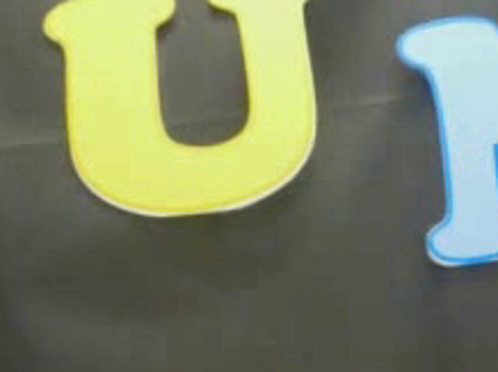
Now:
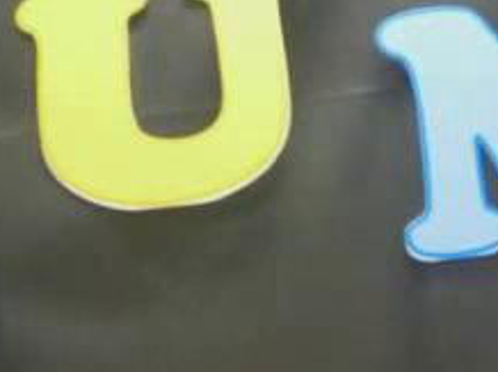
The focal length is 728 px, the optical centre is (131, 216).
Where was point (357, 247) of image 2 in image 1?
[380, 252]
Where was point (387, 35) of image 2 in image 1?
[408, 45]
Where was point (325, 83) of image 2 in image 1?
[348, 92]
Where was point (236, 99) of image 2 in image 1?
[263, 108]
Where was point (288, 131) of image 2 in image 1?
[314, 139]
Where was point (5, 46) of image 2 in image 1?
[33, 55]
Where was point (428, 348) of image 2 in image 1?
[449, 350]
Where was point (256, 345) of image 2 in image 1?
[283, 348]
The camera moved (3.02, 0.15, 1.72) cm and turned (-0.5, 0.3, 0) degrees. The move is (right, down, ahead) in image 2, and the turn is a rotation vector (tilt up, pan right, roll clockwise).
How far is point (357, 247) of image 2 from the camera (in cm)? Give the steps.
In image 1: (380, 252)
Lens distortion: too large to triangulate
Estimated depth ≈ 79.8 cm
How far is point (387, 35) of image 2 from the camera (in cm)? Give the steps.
In image 1: (408, 45)
Lens distortion: too large to triangulate
Estimated depth ≈ 79.7 cm
